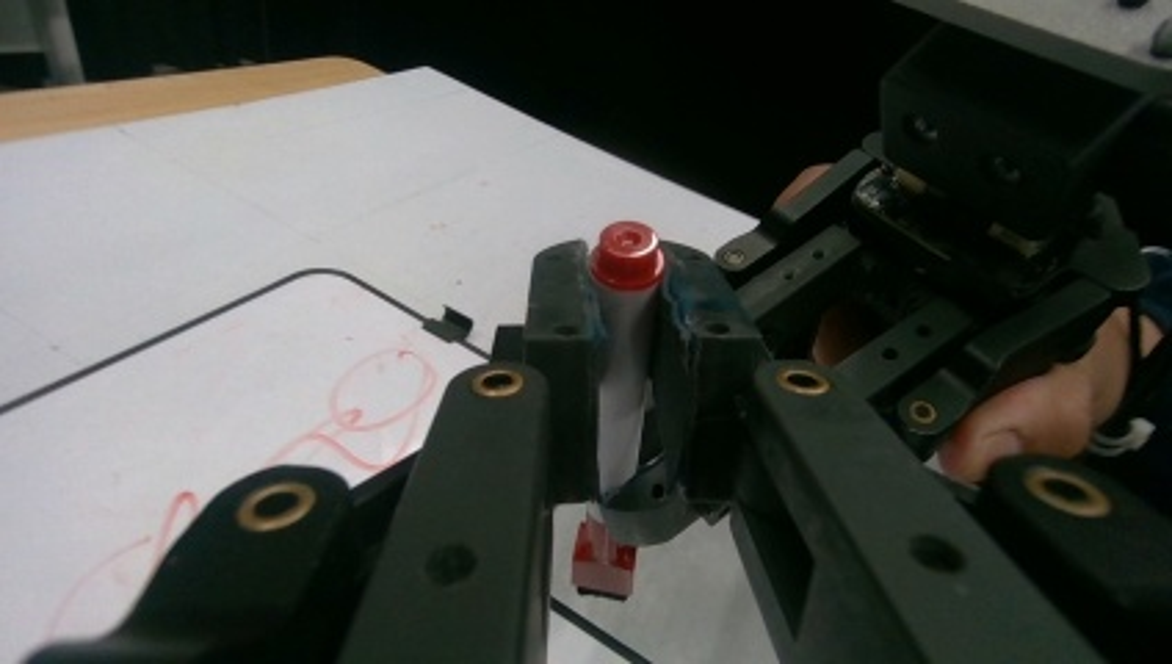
the red cap at (628, 255) aperture needed = 1.2 cm
more remote of the small whiteboard and the red cap at (628, 255) = the small whiteboard
